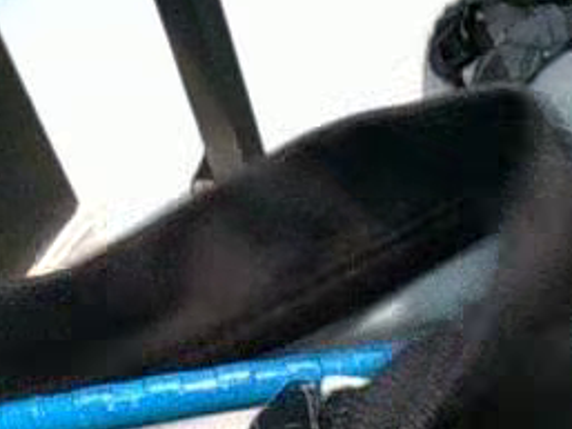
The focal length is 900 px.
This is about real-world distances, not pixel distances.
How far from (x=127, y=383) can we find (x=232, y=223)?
0.083 feet

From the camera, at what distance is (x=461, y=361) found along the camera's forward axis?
90 mm

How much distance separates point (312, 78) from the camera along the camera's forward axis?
3.793 ft

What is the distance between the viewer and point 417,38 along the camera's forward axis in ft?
3.971

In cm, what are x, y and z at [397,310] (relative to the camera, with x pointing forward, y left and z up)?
(11.7, -1.4, -1.2)

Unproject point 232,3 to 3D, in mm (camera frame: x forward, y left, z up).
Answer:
(1060, 63, 241)

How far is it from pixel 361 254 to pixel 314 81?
105.7cm

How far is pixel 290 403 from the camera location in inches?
3.68

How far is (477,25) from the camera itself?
116.0 cm

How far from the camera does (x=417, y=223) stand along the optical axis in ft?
0.374

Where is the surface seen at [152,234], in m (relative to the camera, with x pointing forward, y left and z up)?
(0.123, 0.018, -0.003)

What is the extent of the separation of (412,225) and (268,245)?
18mm

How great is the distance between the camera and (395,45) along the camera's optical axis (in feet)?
3.920

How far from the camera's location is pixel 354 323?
0.117 m

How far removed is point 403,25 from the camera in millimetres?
1189

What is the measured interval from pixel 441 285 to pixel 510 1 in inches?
43.12
